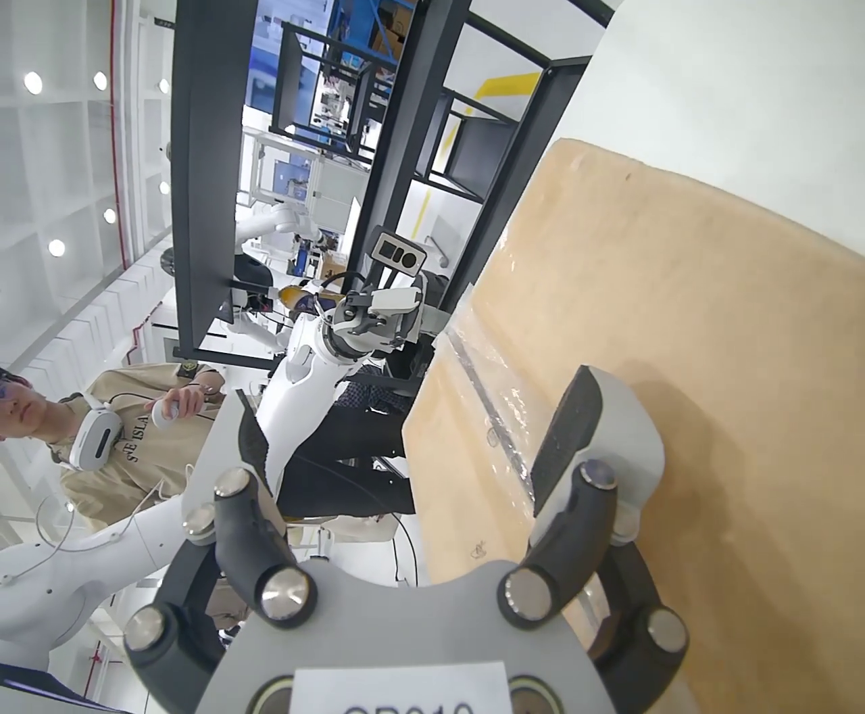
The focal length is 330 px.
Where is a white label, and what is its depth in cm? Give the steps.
Pixel: (449, 687)
Endpoints: (292, 687), (508, 687)
Size in the image = 508 − 292 = 216 px
Actual size ≈ 3.3 cm
Depth = focal length × actual size ÷ size in the image = 330 × 3.3 ÷ 216 = 5.0 cm
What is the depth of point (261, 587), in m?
0.062
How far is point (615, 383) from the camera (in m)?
0.087
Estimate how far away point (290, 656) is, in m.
0.054
